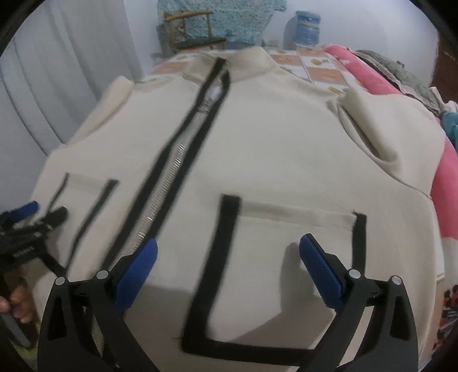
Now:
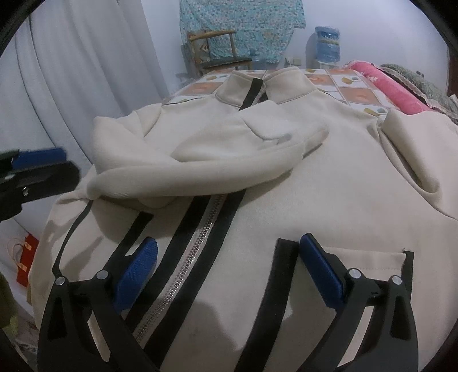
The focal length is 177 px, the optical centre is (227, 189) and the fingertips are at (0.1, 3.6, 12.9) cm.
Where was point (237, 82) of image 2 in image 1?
[202, 61]
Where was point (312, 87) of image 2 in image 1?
[274, 66]
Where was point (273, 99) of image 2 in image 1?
[234, 76]
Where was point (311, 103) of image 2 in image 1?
[272, 80]
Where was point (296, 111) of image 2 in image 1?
[256, 87]
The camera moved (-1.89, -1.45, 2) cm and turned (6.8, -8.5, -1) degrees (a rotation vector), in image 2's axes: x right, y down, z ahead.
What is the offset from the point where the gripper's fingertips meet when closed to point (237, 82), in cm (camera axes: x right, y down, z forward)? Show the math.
In image 1: (202, 61)
Lens distortion: too large to triangulate
Depth by eye ~ 25.6 cm
Right of the camera ~ 1.7 cm
Down from the camera ~ -17.8 cm
From the fingertips = (right, down, depth) - fingertips = (1.7, -17.8, 25.6) - (0.1, 3.6, 12.9) = (1.6, -21.4, 12.7) cm
Between the fingers? no
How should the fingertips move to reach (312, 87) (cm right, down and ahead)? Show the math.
In image 1: (274, 66)
Lens distortion: too large to triangulate
Depth by eye ~ 23.3 cm
Right of the camera ~ 14.2 cm
Down from the camera ~ -16.9 cm
From the fingertips = (right, down, depth) - fingertips = (14.2, -16.9, 23.3) - (0.1, 3.6, 12.9) = (14.1, -20.5, 10.4) cm
Between the fingers? no
